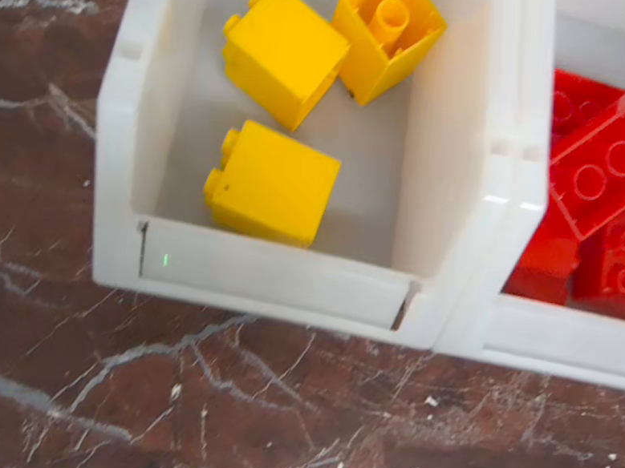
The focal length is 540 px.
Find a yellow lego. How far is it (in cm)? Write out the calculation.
Location: (273, 184)
Edge pixels: (222, 166), (324, 211)
Apparent size = √((324 - 222)² + (211 - 166)²) = 111 px
Physical size ≈ 4.0 cm
Depth = focal length · physical size / apparent size = 540 · 4.0 / 111 = 19.5 cm
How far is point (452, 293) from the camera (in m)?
0.180
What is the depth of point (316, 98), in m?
0.224
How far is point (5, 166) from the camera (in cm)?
21.1
